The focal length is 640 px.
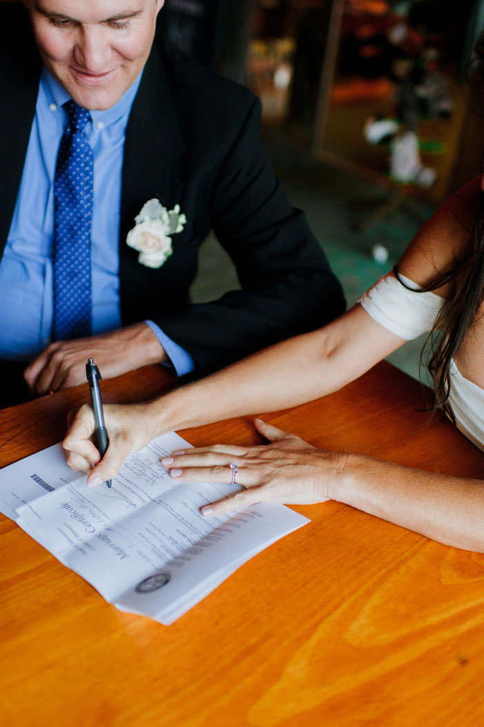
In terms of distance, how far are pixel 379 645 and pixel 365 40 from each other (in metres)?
6.45

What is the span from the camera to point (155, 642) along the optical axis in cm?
78

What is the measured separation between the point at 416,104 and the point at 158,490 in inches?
180

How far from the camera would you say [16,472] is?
1.03 m

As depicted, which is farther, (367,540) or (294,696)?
(367,540)

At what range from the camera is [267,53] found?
720 centimetres

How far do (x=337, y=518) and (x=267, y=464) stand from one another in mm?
142

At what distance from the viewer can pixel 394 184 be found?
211 inches

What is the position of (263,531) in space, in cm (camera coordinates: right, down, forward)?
(3, 25, 95)

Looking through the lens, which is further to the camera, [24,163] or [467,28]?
[467,28]

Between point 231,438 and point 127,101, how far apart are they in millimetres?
916

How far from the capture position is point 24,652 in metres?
0.76

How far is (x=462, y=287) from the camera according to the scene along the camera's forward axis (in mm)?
1220

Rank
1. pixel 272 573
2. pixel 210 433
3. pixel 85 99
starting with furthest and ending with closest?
pixel 85 99, pixel 210 433, pixel 272 573

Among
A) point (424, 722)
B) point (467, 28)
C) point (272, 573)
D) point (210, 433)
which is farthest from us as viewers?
point (467, 28)

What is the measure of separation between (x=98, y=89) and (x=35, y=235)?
415mm

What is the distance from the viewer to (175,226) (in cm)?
158

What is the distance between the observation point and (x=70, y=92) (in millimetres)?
1402

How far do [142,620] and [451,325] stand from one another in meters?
0.80

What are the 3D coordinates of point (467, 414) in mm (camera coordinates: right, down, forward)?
(429, 97, 1215)

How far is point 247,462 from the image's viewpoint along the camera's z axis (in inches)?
41.8

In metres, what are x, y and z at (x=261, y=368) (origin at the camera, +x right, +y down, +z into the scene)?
(0.04, 0.01, 1.27)

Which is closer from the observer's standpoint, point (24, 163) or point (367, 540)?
point (367, 540)
